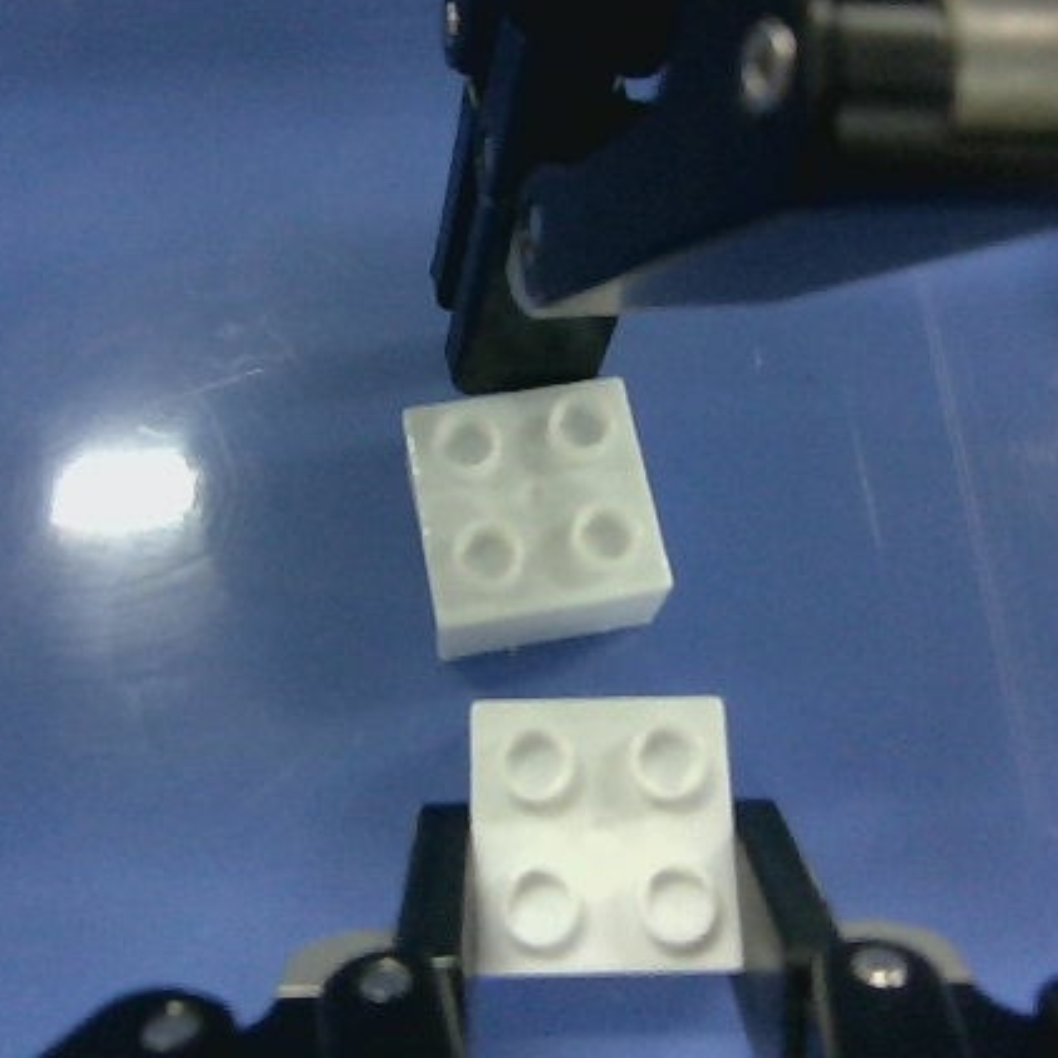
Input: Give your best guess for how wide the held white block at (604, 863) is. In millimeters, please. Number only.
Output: 31
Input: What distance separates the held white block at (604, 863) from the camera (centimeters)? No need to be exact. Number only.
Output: 14
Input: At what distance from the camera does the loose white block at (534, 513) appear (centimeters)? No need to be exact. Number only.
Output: 16
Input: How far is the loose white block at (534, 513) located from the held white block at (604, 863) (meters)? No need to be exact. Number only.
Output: 0.04
